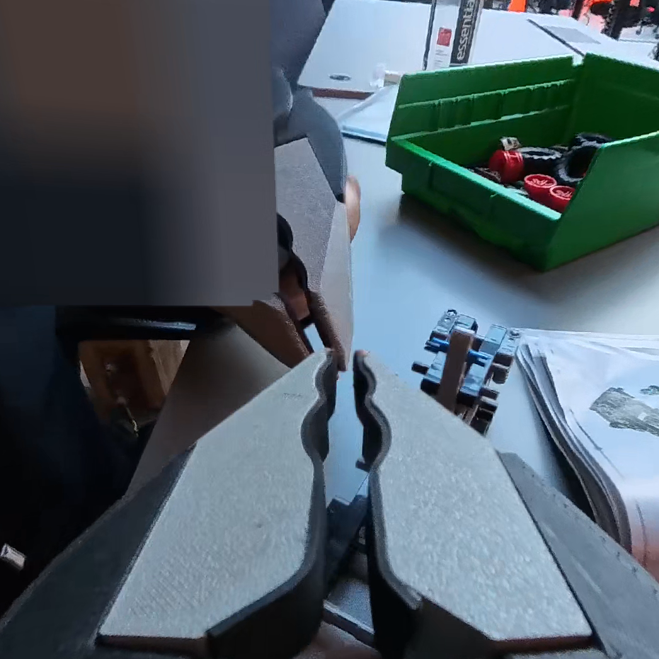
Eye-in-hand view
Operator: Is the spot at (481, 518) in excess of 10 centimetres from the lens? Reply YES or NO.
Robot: NO
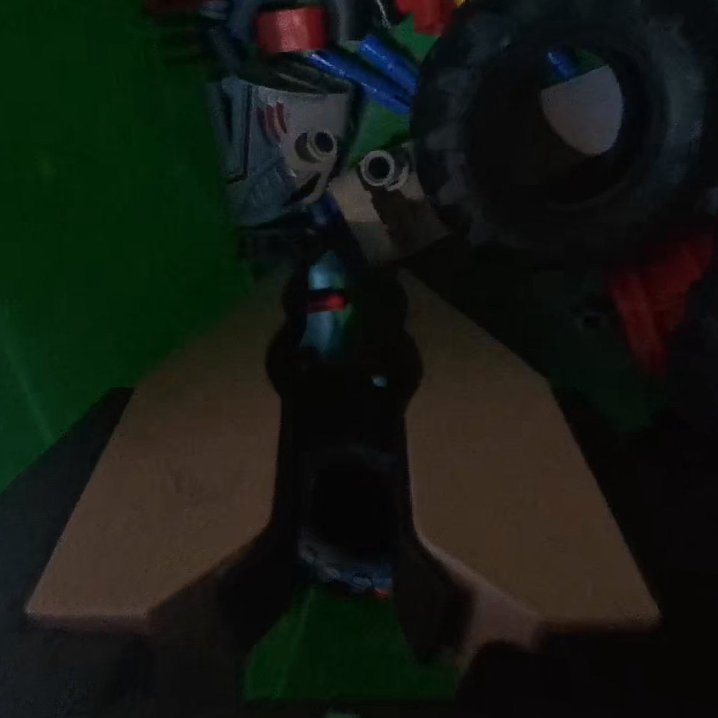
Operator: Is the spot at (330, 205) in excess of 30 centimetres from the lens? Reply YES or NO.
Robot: NO
